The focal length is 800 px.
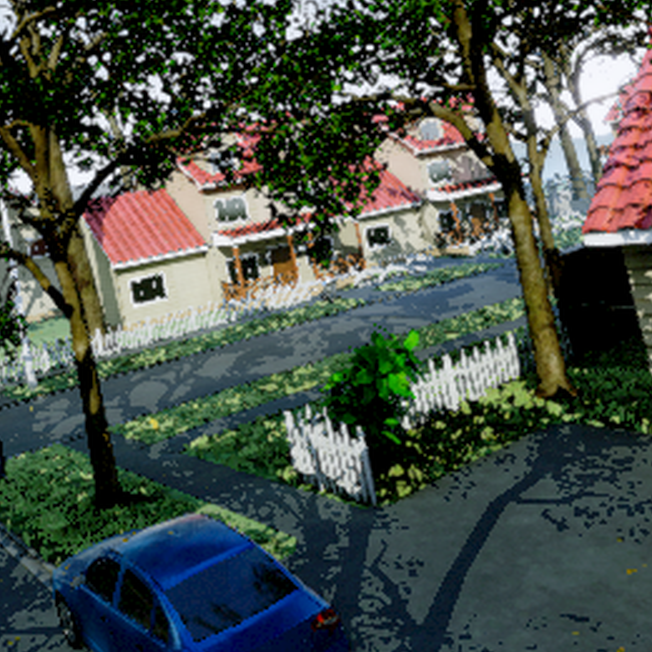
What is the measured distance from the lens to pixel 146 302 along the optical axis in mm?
38552

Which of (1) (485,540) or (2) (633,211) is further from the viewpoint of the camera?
(2) (633,211)

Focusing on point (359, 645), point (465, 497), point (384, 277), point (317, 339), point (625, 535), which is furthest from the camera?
point (384, 277)

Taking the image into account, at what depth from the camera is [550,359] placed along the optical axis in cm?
1673

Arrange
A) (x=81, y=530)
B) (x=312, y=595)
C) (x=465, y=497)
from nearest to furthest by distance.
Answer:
1. (x=312, y=595)
2. (x=465, y=497)
3. (x=81, y=530)

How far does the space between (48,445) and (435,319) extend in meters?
14.4

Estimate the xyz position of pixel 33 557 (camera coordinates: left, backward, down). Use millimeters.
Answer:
(4845, -13634, 3679)

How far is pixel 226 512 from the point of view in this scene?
14090mm

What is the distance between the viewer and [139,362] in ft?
99.2

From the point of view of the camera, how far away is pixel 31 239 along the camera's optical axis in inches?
2049

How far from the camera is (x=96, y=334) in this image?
32.5m

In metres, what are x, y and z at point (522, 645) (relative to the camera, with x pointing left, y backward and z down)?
(-1.83, -9.45, 3.03)

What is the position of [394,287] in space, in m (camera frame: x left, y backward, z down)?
(-2.96, -38.94, -2.10)

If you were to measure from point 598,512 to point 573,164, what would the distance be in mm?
64725

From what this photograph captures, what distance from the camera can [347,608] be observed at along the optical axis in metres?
10.6

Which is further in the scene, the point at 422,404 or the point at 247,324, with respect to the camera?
the point at 247,324

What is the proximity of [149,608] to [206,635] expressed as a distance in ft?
4.72

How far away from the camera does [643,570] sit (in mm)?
10566

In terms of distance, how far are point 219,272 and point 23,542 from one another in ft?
87.2

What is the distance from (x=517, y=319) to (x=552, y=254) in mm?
7315

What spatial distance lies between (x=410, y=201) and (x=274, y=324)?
17.8m

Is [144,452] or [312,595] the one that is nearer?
[312,595]

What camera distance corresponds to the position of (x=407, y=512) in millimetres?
13043
